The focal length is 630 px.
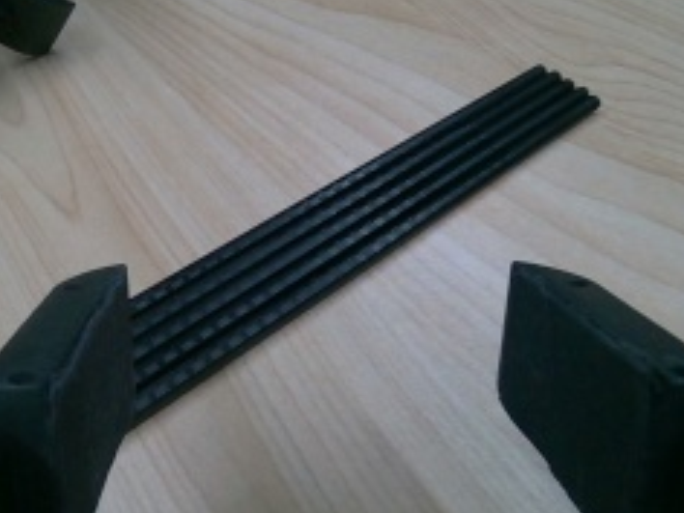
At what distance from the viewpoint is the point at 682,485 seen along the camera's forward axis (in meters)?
0.07

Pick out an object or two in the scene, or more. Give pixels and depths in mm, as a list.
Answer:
- ribbed black strip (346, 233): 162 mm

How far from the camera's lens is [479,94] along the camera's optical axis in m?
0.20

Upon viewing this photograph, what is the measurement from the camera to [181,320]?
14.6 centimetres

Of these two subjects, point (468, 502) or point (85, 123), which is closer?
point (468, 502)

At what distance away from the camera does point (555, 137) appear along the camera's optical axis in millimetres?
184

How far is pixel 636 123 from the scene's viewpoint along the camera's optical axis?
18.7cm

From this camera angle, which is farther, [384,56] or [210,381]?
[384,56]

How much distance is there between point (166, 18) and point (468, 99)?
0.368ft

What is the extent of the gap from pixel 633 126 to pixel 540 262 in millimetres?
57

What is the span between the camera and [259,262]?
0.16 metres

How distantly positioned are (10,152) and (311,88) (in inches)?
3.79

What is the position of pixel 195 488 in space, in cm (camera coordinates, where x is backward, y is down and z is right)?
(-12.7, 4.8, -3.0)

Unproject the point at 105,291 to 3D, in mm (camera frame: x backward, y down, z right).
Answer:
(-82, 5, -32)

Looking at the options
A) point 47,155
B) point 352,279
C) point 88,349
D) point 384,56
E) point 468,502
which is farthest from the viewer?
point 384,56

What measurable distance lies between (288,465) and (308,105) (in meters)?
0.11

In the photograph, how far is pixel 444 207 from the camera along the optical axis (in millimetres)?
167

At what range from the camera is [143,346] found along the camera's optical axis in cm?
14.2
